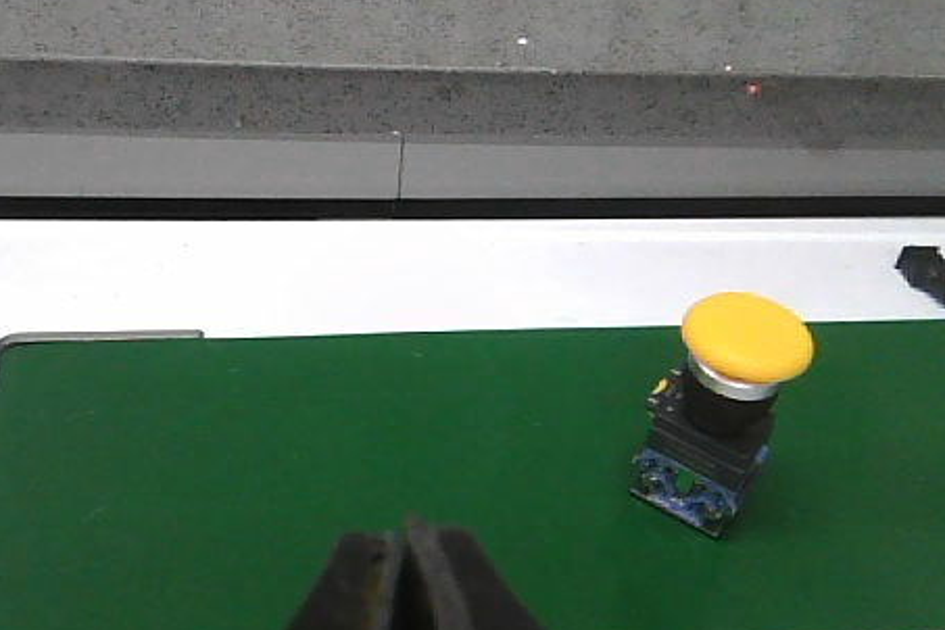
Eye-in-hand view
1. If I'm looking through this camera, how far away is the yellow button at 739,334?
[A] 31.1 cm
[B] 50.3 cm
A
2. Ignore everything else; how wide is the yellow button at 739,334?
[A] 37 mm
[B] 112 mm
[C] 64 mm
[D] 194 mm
A
